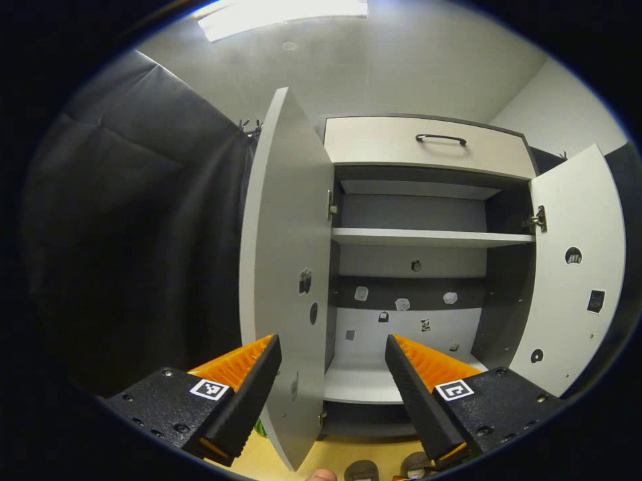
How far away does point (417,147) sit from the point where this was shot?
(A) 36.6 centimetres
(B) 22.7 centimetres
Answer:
(A)
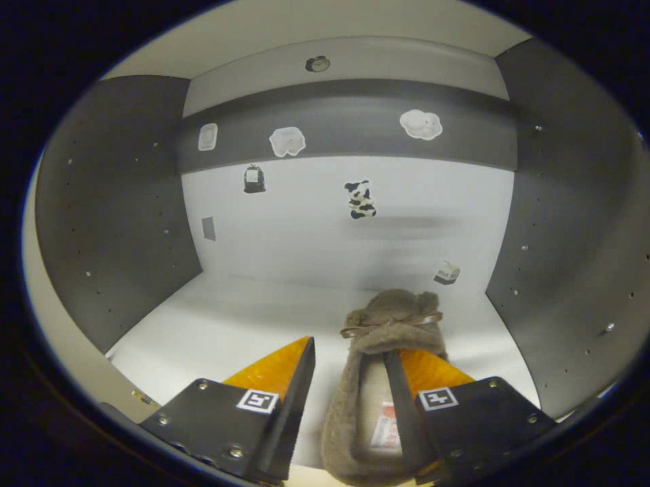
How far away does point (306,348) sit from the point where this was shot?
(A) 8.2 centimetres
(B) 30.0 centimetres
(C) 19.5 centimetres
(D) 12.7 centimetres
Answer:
(D)
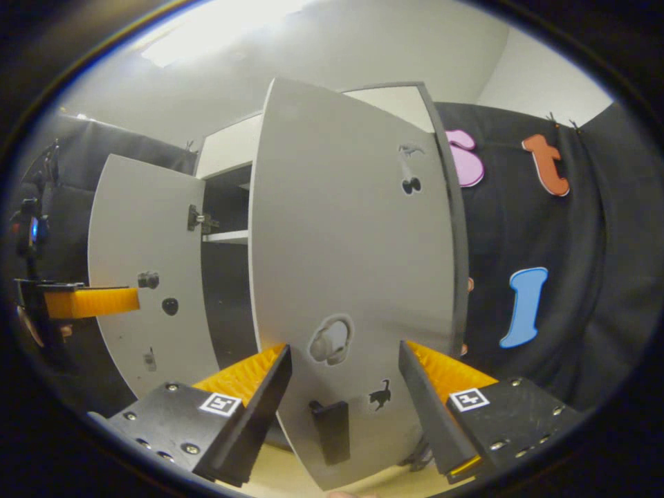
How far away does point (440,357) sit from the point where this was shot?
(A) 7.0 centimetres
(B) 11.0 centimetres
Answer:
(B)
